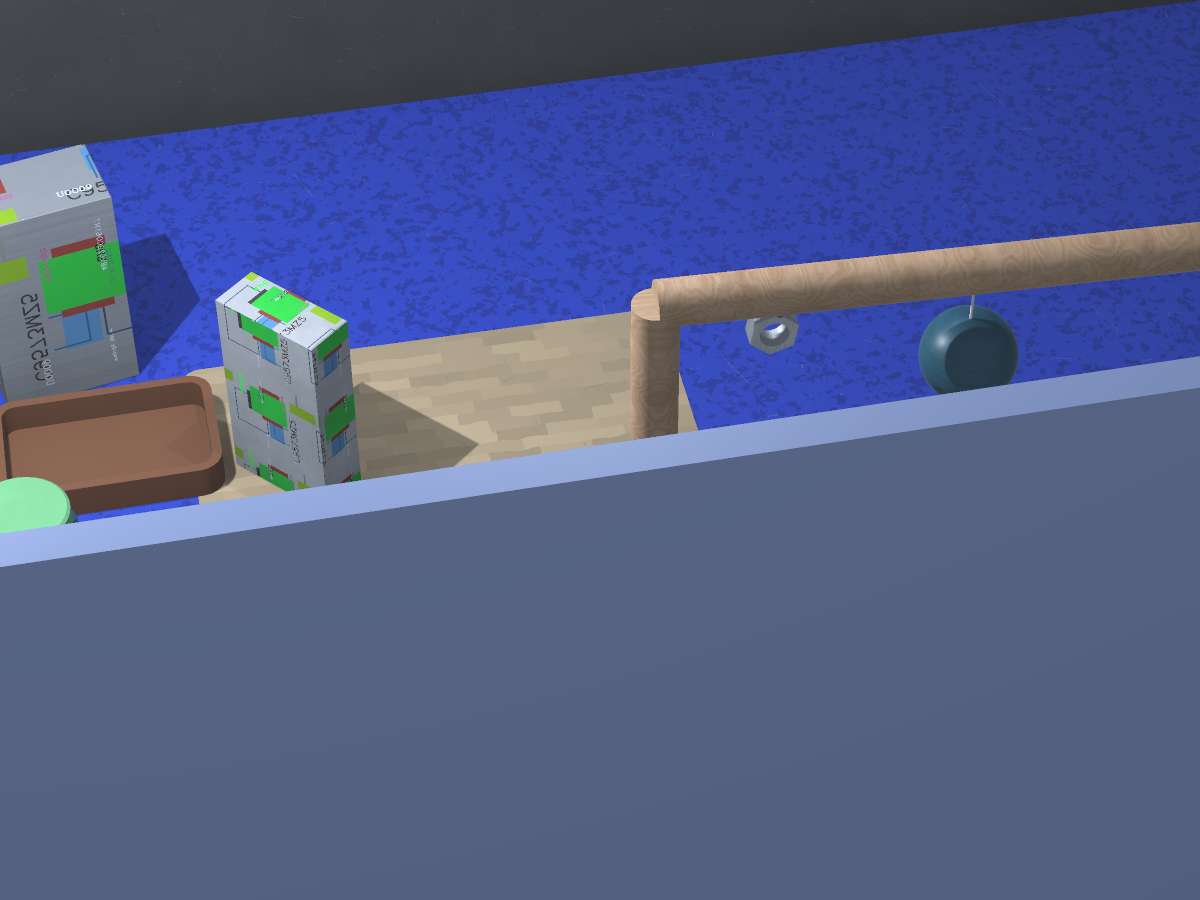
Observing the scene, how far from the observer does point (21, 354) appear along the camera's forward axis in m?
2.071

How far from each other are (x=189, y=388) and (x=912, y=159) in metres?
0.626

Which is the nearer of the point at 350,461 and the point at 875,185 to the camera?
the point at 350,461

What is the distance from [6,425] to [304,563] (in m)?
0.880

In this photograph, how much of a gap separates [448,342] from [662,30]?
1.301 feet

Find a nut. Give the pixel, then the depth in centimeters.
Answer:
(772, 337), 160.0 centimeters

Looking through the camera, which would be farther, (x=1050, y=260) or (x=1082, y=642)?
(x=1050, y=260)

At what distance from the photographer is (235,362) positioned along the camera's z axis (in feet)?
6.501

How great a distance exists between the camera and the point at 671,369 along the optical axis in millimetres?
1580

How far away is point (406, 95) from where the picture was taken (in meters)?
2.383

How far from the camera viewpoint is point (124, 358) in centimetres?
211.4

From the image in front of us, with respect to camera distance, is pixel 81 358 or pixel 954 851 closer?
pixel 954 851

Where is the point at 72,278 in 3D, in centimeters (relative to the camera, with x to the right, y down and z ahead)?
(-37.8, -12.3, 204.5)

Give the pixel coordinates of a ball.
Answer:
[968, 350]

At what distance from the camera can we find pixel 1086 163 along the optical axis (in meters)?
2.308

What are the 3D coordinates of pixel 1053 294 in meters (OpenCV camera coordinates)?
(0.348, -0.119, 2.192)

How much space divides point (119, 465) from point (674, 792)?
765 millimetres

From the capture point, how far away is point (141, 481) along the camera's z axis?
2.015 m

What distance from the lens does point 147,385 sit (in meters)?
2.084
